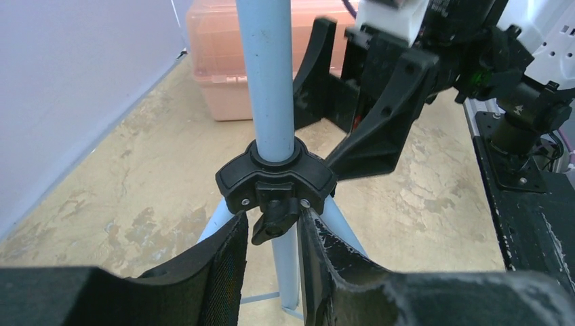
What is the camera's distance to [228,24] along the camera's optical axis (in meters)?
0.454

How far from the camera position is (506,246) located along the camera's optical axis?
0.395 metres

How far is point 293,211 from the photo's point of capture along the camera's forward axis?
145 millimetres

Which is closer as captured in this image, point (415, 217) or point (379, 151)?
point (379, 151)

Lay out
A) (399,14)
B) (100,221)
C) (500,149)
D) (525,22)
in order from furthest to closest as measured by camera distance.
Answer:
(500,149) > (100,221) > (525,22) > (399,14)

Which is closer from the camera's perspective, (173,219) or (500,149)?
(173,219)

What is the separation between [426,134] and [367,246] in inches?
11.08

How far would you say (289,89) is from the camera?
4.79 inches

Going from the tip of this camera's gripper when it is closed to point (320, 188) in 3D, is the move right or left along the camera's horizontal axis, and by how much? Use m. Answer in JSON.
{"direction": "right", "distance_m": 0.021}

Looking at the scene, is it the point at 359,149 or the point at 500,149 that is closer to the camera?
the point at 359,149

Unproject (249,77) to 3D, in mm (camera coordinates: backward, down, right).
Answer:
(-116, -35, -17)

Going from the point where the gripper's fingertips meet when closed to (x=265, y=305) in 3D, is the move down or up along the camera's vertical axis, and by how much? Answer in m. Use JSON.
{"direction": "down", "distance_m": 0.146}

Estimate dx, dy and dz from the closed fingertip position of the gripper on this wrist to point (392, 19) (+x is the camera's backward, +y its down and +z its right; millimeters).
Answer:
(-72, -136, 85)

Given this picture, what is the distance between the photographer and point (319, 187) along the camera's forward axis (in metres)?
0.140

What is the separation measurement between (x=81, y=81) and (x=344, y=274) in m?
0.649

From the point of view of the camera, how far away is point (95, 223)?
1.446ft

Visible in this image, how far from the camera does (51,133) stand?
0.503 meters

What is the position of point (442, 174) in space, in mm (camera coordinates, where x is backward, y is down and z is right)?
(-491, 15, 255)

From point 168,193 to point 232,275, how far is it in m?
0.425

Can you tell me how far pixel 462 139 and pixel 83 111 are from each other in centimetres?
72.5

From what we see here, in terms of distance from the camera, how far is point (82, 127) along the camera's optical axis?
555 millimetres

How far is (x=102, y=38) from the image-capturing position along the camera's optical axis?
1.873 ft

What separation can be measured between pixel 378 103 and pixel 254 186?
124mm

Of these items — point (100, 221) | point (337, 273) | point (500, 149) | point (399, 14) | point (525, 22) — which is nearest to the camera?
point (337, 273)

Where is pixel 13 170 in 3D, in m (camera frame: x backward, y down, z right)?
(-0.453, 0.007, -0.436)

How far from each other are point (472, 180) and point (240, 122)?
0.438 metres

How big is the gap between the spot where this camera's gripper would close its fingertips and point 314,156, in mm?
36
